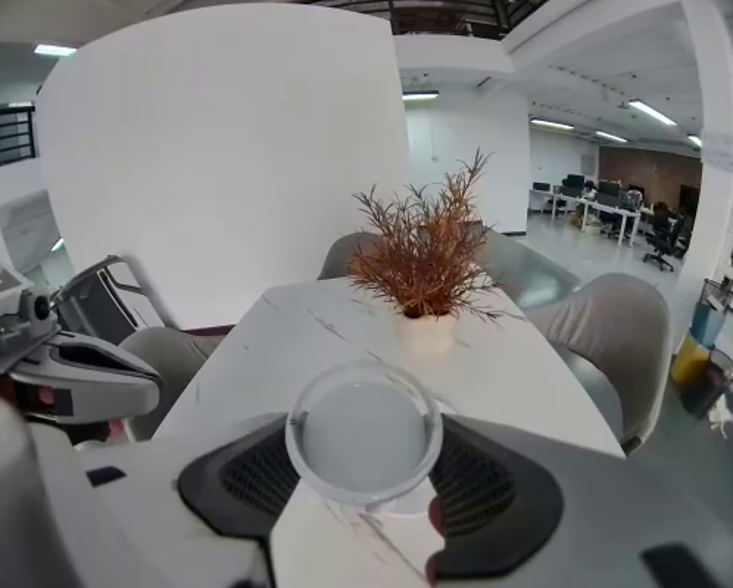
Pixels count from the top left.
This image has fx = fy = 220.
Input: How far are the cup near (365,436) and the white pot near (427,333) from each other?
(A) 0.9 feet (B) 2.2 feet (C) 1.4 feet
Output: (A) 0.9 feet
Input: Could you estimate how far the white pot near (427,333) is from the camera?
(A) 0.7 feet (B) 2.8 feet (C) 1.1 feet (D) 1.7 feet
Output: (C) 1.1 feet
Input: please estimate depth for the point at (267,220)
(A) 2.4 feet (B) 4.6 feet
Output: (B) 4.6 feet
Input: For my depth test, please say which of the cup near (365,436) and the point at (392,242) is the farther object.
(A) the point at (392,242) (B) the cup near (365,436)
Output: (A) the point at (392,242)
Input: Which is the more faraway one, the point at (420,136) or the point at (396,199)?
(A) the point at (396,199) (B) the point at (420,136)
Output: (B) the point at (420,136)
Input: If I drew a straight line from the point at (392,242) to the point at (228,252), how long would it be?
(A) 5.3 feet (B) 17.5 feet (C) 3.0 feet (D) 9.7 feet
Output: (A) 5.3 feet
